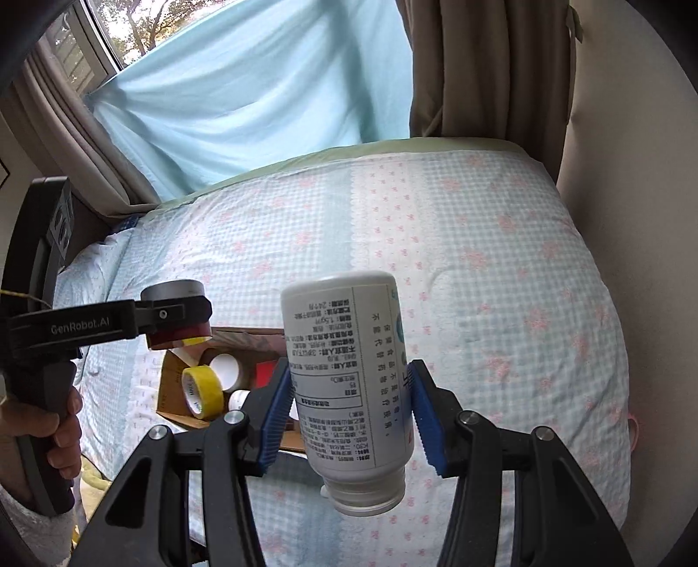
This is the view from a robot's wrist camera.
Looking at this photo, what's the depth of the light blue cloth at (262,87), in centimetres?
The light blue cloth at (262,87) sits about 66.3 centimetres away.
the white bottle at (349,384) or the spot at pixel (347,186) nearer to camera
It's the white bottle at (349,384).
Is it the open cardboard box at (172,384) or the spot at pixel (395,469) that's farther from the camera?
The open cardboard box at (172,384).
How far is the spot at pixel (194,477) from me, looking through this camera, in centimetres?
Its depth is about 36.9 centimetres.
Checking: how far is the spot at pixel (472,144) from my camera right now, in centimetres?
I'd say 59.0 centimetres.
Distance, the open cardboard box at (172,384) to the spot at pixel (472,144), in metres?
0.911 metres or so.
